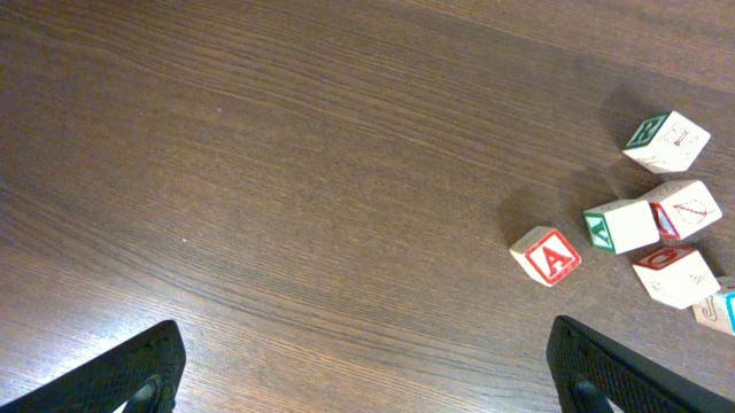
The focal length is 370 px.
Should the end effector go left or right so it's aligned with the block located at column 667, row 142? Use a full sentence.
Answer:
Relative to the end effector, the block located at column 667, row 142 falls on the right.
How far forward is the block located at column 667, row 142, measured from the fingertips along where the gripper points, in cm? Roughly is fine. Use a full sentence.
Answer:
The block located at column 667, row 142 lies ahead of the gripper tips, along the gripper axis, by 17 centimeters.
